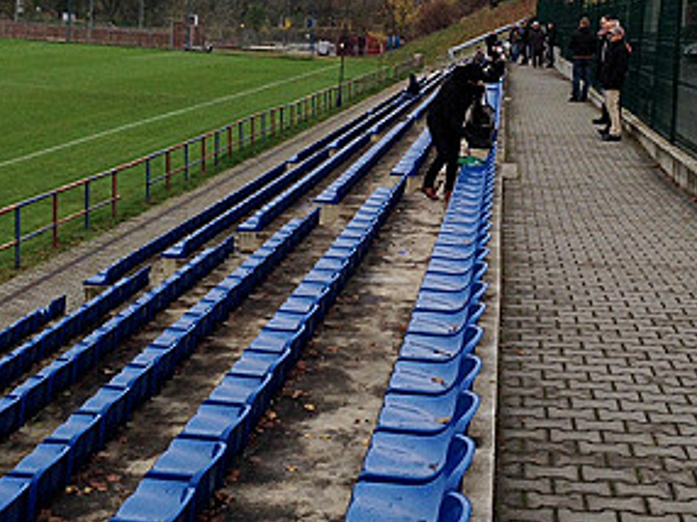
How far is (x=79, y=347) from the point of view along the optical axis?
9389 millimetres

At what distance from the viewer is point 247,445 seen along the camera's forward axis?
6.29 metres

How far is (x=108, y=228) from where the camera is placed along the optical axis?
67.1ft

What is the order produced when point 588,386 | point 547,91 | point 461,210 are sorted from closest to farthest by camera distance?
point 588,386, point 461,210, point 547,91

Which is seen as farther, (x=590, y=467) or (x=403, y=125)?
(x=403, y=125)

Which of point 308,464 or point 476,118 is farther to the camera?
point 476,118

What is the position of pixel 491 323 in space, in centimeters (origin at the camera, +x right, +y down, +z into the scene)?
(98, 42, 746)

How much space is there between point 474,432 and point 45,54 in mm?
66602

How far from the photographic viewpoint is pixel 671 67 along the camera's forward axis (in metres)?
16.5

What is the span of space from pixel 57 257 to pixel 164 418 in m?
11.2

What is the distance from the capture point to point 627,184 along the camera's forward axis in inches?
583

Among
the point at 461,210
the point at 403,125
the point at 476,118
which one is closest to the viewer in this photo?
the point at 461,210

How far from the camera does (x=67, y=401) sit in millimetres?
8679

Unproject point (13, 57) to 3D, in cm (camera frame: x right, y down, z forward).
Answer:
(-1955, -1194, 6384)

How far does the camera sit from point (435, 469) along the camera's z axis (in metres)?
4.71

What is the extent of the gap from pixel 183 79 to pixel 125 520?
52650mm

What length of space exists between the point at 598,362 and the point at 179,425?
2816 mm

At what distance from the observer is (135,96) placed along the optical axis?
150ft

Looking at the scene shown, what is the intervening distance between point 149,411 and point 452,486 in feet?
12.8

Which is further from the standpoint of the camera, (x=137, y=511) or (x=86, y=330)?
(x=86, y=330)

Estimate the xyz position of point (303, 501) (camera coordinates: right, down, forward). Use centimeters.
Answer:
(-22, 119, 560)

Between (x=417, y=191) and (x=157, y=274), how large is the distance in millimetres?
3930

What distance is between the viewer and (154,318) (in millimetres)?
10961
